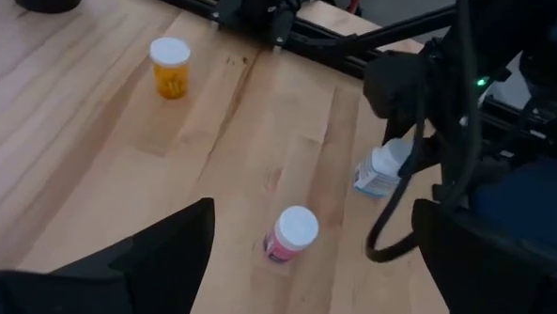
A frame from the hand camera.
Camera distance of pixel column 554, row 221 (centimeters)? About 84.0 cm
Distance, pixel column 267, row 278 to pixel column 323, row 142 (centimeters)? About 20.5 cm
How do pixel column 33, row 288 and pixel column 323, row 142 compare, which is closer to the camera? Pixel column 33, row 288
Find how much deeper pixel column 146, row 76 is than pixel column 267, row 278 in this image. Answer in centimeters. About 9.5 cm
